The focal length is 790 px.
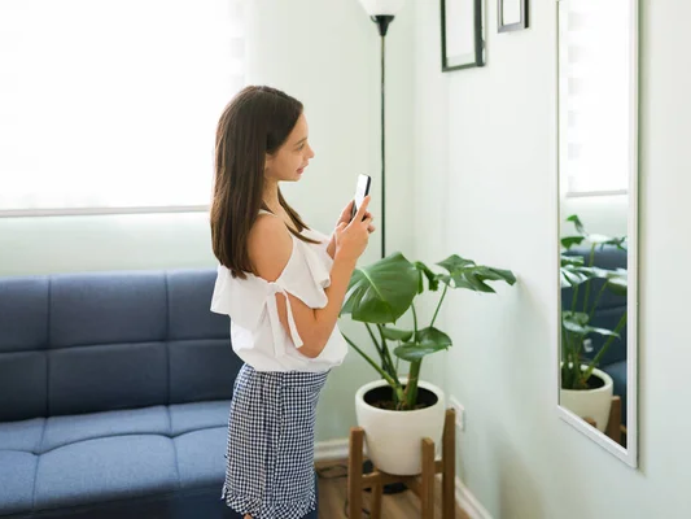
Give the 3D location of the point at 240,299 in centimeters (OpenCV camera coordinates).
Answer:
(-24, 9, 178)

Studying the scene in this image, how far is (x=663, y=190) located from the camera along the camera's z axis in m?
1.63

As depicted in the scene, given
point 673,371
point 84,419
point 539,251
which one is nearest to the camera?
point 673,371

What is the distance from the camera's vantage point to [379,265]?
231 centimetres

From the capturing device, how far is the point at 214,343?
278 cm

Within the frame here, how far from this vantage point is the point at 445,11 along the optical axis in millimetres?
2758

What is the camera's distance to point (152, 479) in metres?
2.18

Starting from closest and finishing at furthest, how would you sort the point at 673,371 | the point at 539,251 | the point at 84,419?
the point at 673,371 → the point at 539,251 → the point at 84,419

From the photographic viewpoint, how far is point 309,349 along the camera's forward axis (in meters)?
1.76

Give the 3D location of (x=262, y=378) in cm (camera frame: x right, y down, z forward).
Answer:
(-19, 28, 183)

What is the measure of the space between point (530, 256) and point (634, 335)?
0.55 metres

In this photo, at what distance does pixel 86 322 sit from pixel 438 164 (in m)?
1.38

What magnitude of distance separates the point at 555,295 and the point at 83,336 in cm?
158

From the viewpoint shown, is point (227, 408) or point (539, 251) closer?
point (539, 251)

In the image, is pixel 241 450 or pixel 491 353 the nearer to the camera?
pixel 241 450

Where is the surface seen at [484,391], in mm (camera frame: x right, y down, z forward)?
(464, 440, 2629)

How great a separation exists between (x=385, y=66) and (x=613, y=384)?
170 centimetres

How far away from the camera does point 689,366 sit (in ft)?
5.21

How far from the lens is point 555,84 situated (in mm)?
2034

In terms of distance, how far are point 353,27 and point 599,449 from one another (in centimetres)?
188

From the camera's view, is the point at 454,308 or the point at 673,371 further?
the point at 454,308

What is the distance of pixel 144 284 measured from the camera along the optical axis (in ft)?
9.12

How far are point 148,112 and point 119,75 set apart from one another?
0.16 m
